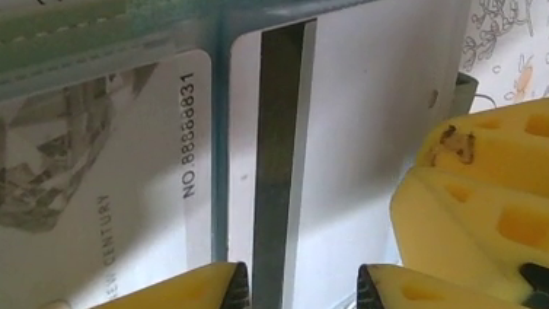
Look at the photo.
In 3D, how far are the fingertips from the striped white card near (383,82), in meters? ~0.051 meters
